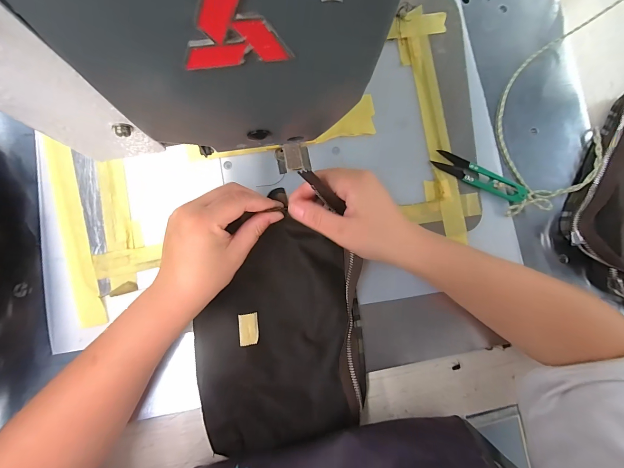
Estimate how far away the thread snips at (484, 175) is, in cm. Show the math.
Opposite edges: (432, 160), (522, 201)
Real span ≈ 10.8 cm
Apparent span = √((522 − 432)² + (201 − 160)²) = 99 px
Focal length ≈ 290 px
Depth = focal length × real span ÷ apparent span = 290 × 10.8 ÷ 99 = 31.6 cm
